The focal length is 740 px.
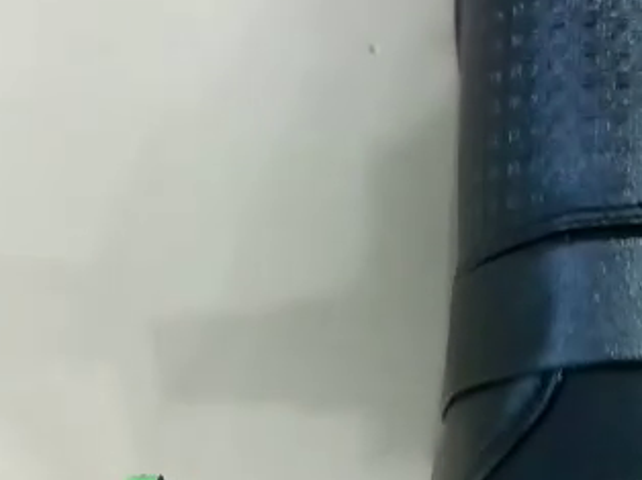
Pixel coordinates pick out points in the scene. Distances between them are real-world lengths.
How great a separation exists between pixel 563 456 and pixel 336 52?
0.113 metres

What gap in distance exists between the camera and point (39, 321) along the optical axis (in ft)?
0.674

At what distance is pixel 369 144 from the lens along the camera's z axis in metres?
0.187

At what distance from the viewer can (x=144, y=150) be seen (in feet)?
0.620

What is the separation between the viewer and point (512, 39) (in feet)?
0.445

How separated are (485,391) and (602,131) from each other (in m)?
0.049

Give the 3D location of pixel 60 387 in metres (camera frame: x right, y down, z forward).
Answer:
(-0.079, 0.044, 0.212)

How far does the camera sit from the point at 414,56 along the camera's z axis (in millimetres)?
180

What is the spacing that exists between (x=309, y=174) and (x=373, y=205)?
18mm

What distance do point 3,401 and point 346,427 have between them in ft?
0.353

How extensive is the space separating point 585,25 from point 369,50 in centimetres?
6.5

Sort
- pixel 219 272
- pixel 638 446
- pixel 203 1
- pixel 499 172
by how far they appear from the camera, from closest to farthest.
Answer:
pixel 638 446, pixel 499 172, pixel 203 1, pixel 219 272

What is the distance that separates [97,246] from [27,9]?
6.7cm

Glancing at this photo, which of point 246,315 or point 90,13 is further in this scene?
point 246,315

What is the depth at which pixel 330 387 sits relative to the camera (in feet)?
0.687

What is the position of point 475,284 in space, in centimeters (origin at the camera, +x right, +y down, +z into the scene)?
(2.8, 0.8, 13.3)

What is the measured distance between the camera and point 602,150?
0.121 metres

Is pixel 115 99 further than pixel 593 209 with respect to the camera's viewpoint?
Yes

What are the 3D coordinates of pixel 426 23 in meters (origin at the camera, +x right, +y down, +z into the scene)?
(0.026, -0.054, 0.177)

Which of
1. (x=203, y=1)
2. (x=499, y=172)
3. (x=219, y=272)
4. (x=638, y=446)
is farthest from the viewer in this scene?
(x=219, y=272)

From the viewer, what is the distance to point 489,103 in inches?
5.50

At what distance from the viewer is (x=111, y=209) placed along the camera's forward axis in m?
0.194

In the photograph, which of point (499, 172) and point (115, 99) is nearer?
point (499, 172)
